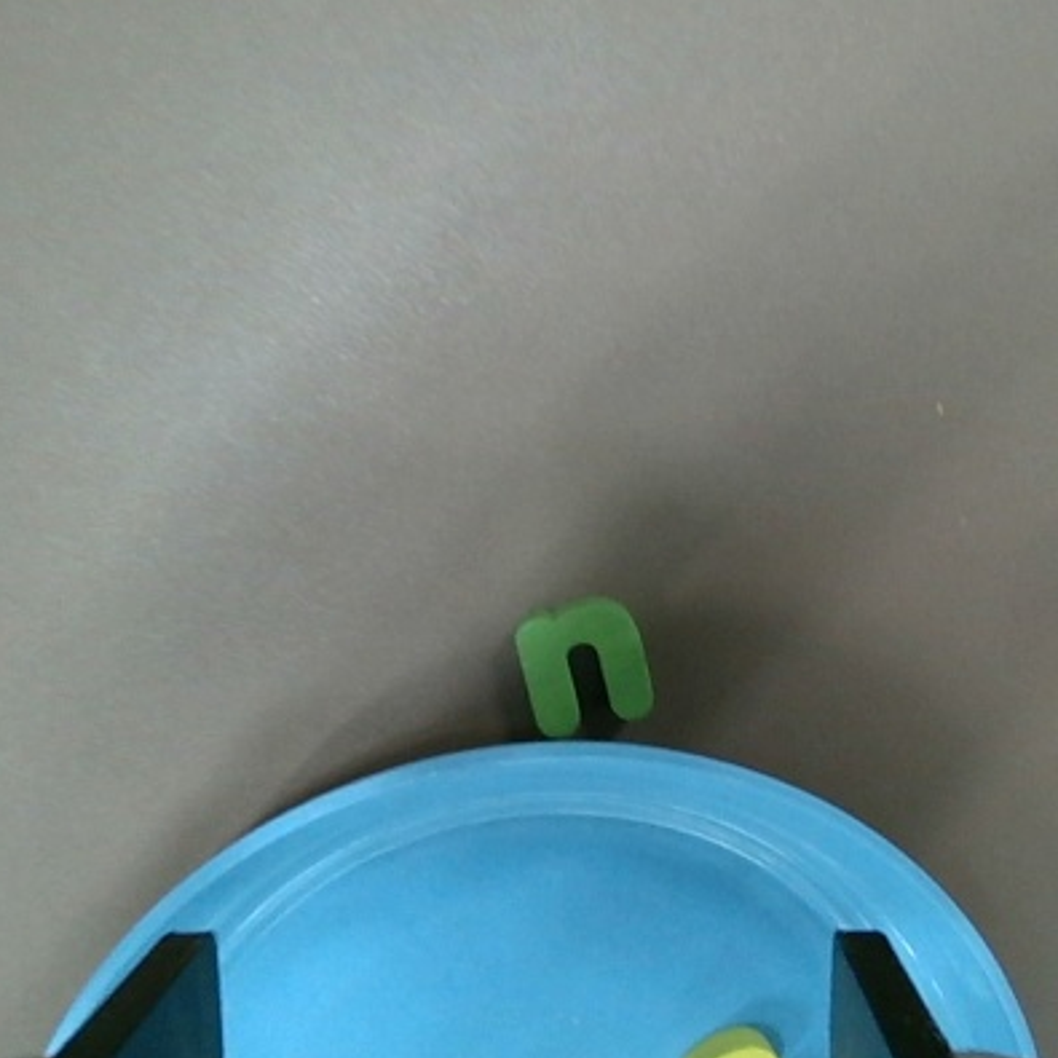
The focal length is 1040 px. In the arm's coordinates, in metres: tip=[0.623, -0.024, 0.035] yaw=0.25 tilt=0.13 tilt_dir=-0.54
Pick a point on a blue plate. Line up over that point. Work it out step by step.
Blue plate: at (483, 949)
Going straight down, the gripper lands at: (523, 845)
Error right in the picture: about -0.009 m
Error up in the picture: about -0.022 m
Picture right, in the arm's axes = (cos(yaw), sin(yaw)) = (cos(0.25), sin(0.25)) = (0.969, 0.247)
Picture up, in the arm's axes = (-sin(yaw), cos(yaw)) = (-0.247, 0.969)
Move = error right * picture right + error up * picture up = -0.009 * (0.969, 0.247) + (-0.022) * (-0.247, 0.969) = (-0.003, -0.024) m
Goal = tip + move = (0.623, -0.024) + (-0.003, -0.024) = (0.620, -0.048) m
Length of the move = sqrt((-0.003)^2 + (-0.024)^2) = 0.024 m
Lined up before the move (within 0.02 m)? 0.024 >= 0.02, so no
